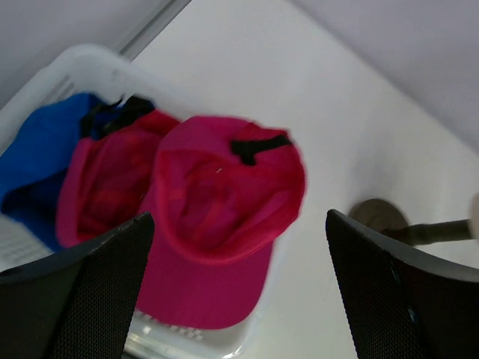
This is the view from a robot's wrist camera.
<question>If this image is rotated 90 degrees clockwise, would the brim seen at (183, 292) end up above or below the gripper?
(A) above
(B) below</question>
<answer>A</answer>
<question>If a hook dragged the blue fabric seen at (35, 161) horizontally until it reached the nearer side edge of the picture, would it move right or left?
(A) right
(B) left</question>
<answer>B</answer>
